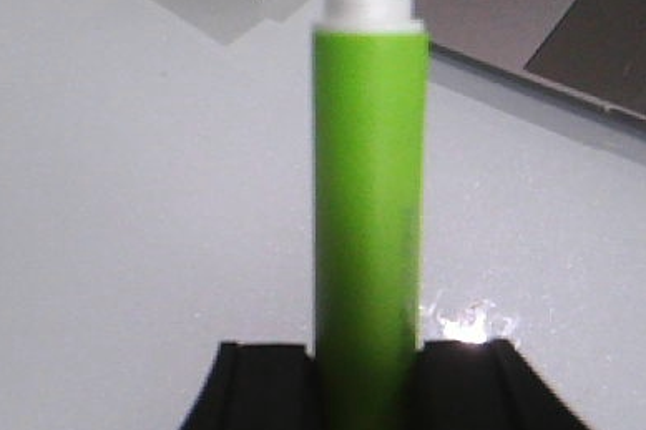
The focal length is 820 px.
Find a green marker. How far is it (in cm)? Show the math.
Pixel: (369, 85)
Edges: (316, 293), (417, 293)
Apparent size = 417 - 316 = 101 px
True size ≈ 1.3 cm
Depth = focal length · true size / apparent size = 820 · 1.3 / 101 = 10.6 cm
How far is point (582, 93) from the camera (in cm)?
35.7
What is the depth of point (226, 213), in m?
0.335
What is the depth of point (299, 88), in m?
0.380
